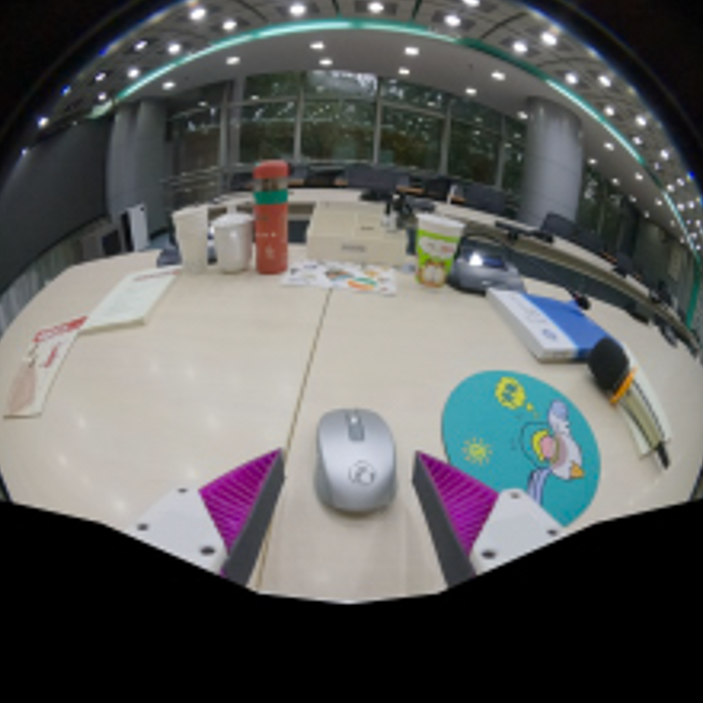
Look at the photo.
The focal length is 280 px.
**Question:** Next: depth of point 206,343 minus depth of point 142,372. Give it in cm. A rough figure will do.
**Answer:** 6 cm

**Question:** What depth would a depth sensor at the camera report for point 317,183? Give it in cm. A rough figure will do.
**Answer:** 228 cm

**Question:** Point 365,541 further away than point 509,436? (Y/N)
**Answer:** N

